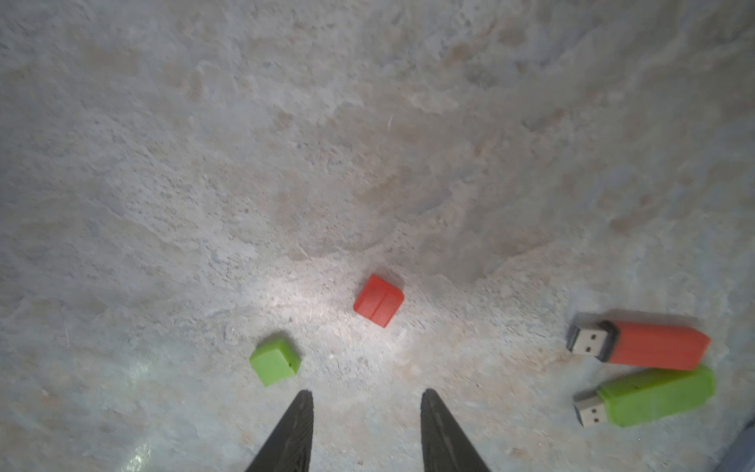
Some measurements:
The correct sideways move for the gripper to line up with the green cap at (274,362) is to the left.
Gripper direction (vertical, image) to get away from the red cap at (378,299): down.
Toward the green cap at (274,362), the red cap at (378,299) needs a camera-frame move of 5 centimetres to the left, 3 centimetres down and 1 centimetre forward.
